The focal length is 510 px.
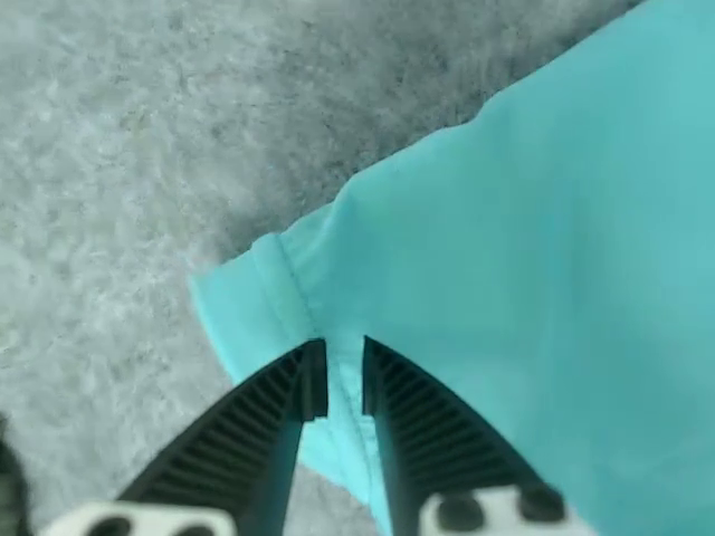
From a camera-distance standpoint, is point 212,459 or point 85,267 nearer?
point 212,459

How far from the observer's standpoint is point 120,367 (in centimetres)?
16.8

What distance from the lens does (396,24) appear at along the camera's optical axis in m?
0.145

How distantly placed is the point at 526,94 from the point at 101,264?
13.3 cm

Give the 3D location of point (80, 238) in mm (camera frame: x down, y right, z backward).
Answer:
(-8, -82, -157)

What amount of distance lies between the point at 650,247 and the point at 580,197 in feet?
0.075

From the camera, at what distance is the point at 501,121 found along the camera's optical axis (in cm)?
13.3

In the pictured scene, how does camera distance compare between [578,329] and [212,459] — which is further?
[578,329]

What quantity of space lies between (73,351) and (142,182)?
61 millimetres

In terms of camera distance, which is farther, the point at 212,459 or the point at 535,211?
the point at 535,211

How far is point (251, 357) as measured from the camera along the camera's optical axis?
0.139 metres

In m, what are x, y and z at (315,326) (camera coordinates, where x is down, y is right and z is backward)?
(0.017, -0.009, -0.138)

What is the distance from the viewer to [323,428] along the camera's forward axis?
5.56 inches

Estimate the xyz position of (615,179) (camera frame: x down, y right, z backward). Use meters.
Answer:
(-0.022, 0.069, -0.132)

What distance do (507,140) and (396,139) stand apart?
0.034 metres

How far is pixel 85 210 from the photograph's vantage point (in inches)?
6.09

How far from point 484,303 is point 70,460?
0.496ft

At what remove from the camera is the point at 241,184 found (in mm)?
155

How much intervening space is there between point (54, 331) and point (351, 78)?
12.3cm

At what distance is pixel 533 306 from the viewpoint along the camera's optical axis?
14.0 centimetres

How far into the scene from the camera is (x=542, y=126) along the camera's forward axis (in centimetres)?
13.2
